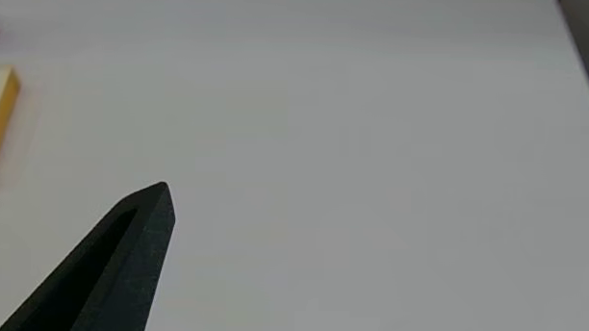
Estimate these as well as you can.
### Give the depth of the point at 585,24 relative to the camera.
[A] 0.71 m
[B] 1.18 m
A

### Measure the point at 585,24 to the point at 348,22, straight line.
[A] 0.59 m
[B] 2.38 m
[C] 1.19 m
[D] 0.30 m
D

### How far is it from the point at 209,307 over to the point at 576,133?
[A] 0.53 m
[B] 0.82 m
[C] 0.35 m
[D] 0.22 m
C

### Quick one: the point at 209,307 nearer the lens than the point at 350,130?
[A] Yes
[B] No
A

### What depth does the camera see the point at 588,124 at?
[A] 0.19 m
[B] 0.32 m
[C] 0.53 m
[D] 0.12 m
C

